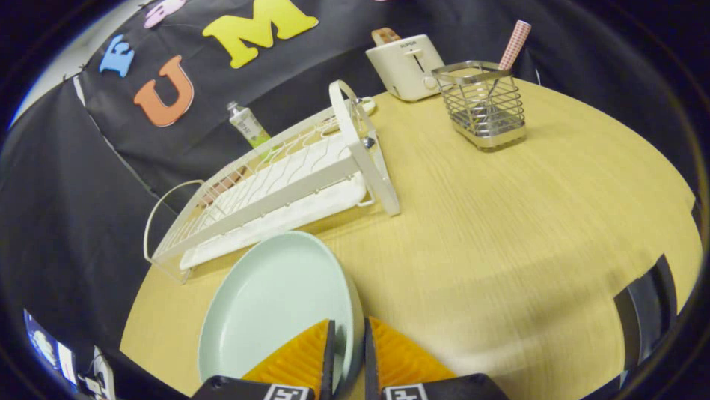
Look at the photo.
What depth would a depth sensor at the camera report for the cream toaster near (405, 65)?
1) 88 cm
2) 128 cm
3) 41 cm
4) 60 cm
Answer:
3
What's the z-distance of pixel (409, 285) from the camera?
1) 121 cm
2) 62 cm
3) 32 cm
4) 16 cm
Answer:
4
What distance is the small tube near (248, 123) from the camera at?
1) 37 cm
2) 114 cm
3) 54 cm
4) 79 cm
Answer:
3
Tell me which of pixel (336, 67) and the round wooden table near (502, 251) is more distant from the lens.
1) pixel (336, 67)
2) the round wooden table near (502, 251)
Answer:
1
Say the depth of pixel (483, 274).
1) 14 cm
2) 7 cm
Answer:
1
Depth to pixel (170, 140), please.
1) 39 cm
2) 78 cm
Answer:
2
